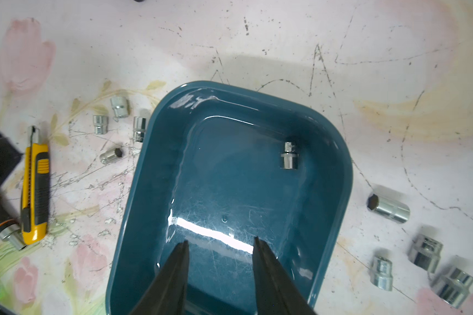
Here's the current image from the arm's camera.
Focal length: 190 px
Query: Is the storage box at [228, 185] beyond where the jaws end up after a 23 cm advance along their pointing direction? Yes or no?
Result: No.
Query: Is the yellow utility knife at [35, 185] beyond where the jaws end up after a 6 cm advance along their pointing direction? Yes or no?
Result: Yes.
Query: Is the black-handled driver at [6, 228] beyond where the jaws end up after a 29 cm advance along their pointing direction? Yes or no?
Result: No.
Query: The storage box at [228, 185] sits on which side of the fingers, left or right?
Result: Pretty sure it's right.
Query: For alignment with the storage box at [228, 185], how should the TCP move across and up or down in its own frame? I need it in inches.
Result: To line the gripper up with the storage box at [228, 185] in its own frame, it should move 0.4 in right and 1.7 in down.
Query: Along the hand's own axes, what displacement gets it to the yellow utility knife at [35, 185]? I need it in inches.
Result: The gripper should go 10.2 in left, 2.9 in down and 5.7 in forward.
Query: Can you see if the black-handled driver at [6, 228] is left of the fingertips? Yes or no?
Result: Yes.
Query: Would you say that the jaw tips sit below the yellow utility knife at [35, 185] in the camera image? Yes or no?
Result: Yes.
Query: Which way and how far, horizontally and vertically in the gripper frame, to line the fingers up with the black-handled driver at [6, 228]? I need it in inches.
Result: Go 12.4 in left and 5.3 in down.
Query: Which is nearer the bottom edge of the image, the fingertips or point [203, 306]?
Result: Point [203, 306] is closer to the bottom edge than the fingertips.
